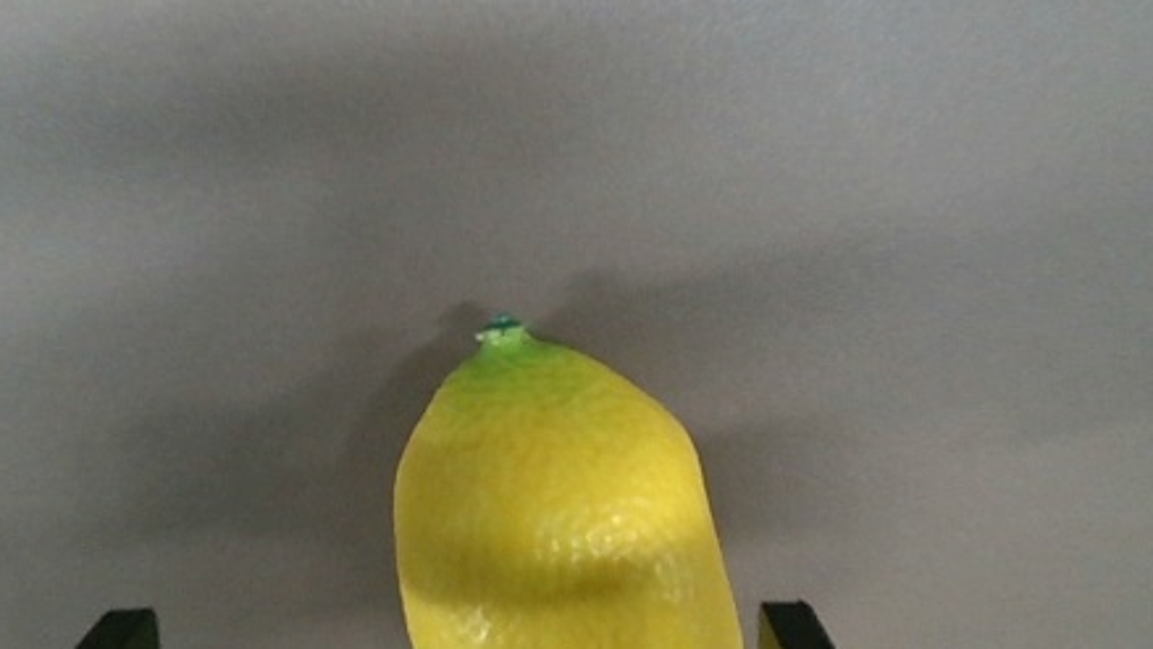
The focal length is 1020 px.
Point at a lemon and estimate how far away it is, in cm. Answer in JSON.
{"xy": [571, 618], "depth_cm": 16.0}
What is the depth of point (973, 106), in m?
0.198
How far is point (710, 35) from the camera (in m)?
0.195
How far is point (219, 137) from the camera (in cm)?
20.1
